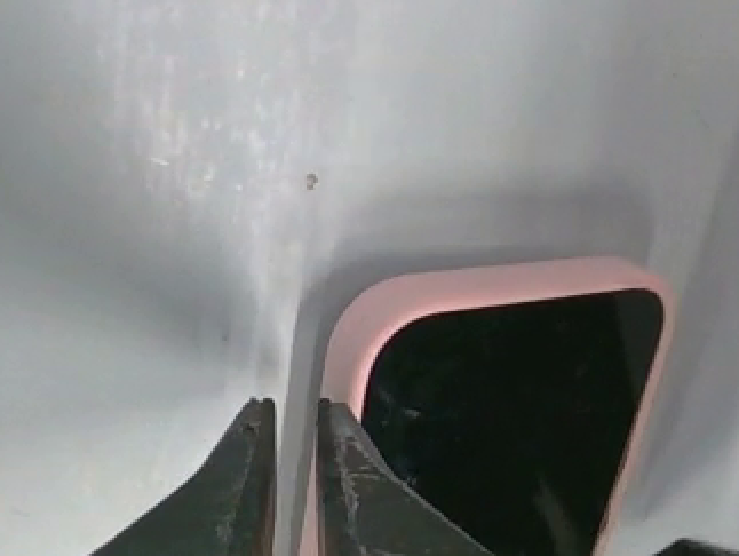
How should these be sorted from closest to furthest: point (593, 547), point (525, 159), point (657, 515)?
1. point (525, 159)
2. point (593, 547)
3. point (657, 515)

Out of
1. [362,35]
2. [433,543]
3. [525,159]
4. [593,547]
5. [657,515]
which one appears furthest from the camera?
[657,515]

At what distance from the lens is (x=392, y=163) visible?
0.151 m

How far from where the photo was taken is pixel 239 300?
0.487 ft

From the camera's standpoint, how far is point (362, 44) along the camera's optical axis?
0.140m

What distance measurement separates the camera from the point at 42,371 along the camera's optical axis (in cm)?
13.7

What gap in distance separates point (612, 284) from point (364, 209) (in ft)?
0.173

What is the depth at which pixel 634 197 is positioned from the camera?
18.0cm

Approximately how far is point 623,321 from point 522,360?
0.92 inches

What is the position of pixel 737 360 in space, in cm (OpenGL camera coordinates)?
(8.8, -2.0, -21.9)

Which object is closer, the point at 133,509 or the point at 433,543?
the point at 433,543

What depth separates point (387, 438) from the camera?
0.160 metres

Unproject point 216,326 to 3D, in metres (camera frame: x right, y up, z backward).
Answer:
(-0.026, -0.008, -0.148)

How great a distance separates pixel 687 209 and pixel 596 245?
23mm

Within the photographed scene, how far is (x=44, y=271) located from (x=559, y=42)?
3.72 inches

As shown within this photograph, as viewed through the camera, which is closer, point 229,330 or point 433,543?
point 433,543

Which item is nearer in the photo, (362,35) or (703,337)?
(362,35)

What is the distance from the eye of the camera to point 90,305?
0.136m

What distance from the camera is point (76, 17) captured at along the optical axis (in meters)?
0.118

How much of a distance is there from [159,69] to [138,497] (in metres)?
0.076

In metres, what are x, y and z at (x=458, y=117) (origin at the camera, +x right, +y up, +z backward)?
(0.015, 0.028, -0.154)

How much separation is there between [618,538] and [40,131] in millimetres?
176

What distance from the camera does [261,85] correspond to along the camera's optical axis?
0.443 feet
